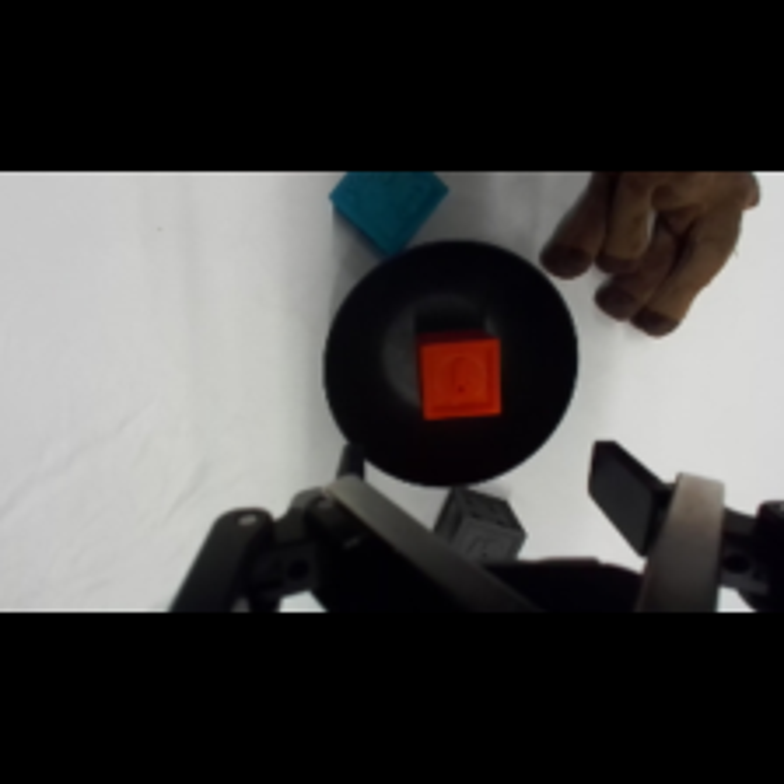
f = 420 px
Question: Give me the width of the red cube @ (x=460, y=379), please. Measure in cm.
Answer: 5.6 cm.

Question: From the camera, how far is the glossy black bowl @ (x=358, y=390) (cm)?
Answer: 33.2 cm.

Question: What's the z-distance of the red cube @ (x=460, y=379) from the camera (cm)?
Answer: 30.6 cm.

